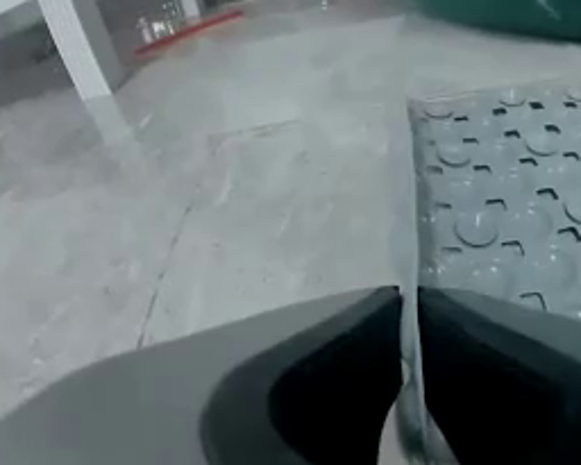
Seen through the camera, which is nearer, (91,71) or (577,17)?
(577,17)

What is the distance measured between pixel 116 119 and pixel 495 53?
420 millimetres

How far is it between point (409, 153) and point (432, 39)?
211mm

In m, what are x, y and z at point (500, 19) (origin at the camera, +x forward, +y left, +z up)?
(0.264, -0.212, 0.217)

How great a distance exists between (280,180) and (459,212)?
11.4 cm

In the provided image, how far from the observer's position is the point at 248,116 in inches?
11.68

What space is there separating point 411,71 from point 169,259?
9.78 inches

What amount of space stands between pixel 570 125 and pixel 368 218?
14.8 cm

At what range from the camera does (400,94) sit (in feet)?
0.833

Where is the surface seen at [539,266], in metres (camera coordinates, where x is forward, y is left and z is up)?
(0.126, -0.103, -0.021)

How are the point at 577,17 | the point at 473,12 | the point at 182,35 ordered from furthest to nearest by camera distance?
the point at 182,35, the point at 473,12, the point at 577,17

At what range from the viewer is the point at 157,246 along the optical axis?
21.9cm

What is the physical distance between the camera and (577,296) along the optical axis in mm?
112

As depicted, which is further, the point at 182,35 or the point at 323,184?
the point at 182,35

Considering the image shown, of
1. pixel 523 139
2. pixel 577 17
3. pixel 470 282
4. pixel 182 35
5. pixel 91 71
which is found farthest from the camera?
pixel 182 35

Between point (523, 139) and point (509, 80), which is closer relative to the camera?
point (523, 139)

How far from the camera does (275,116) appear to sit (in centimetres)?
28.4

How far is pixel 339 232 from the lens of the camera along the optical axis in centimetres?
18.3

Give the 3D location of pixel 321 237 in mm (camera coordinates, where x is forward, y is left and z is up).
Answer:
(185, -16, -3)

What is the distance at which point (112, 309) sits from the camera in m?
0.196

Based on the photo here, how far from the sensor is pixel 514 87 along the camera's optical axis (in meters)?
0.212

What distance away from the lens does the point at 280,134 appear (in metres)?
0.262

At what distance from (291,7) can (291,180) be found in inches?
20.86
